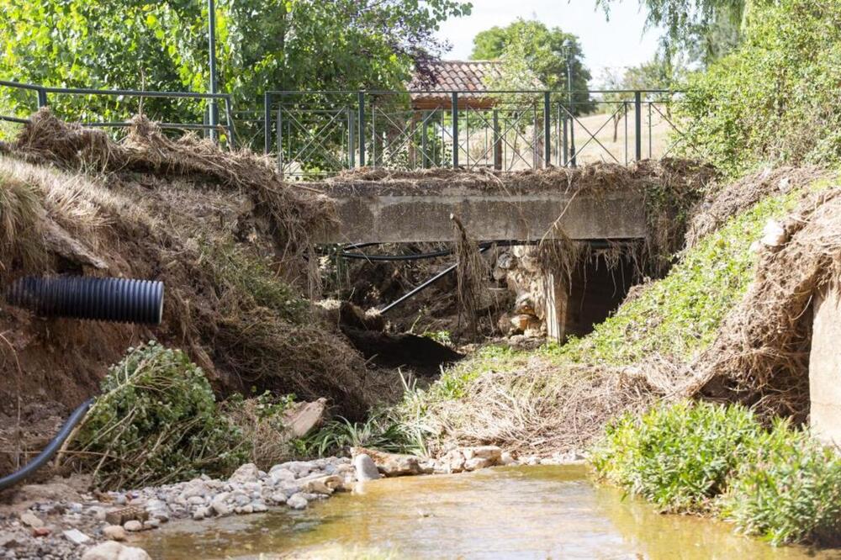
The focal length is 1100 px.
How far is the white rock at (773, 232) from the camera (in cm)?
964.5
